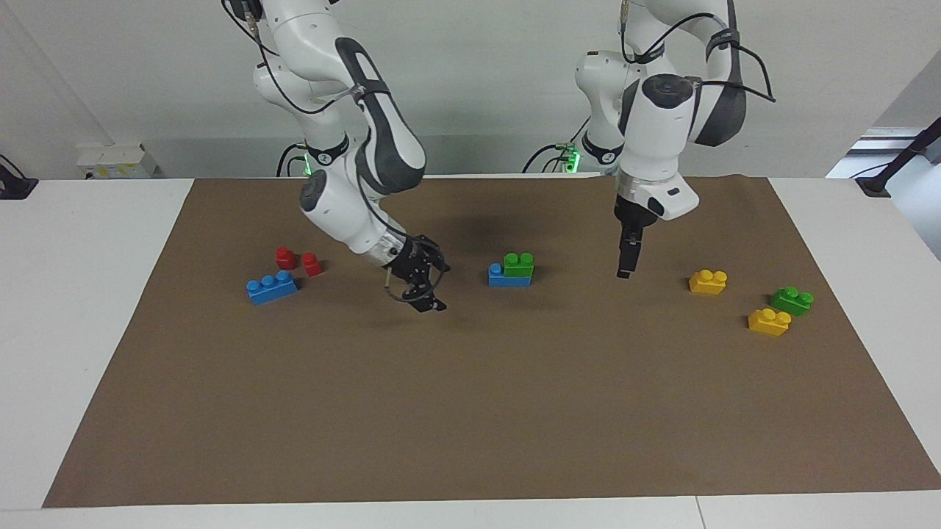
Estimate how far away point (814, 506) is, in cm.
79.1
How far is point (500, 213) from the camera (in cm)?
117.1
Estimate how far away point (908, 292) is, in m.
1.06
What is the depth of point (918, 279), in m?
1.08
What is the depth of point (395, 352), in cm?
94.2
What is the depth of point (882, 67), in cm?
173.6
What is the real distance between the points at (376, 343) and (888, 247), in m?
1.29
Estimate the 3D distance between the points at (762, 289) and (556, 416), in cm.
59.2
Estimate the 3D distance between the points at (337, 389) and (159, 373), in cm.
35.8
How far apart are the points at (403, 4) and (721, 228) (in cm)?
118.9
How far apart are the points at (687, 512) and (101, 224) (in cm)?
143.1
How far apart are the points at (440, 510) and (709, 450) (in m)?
0.50
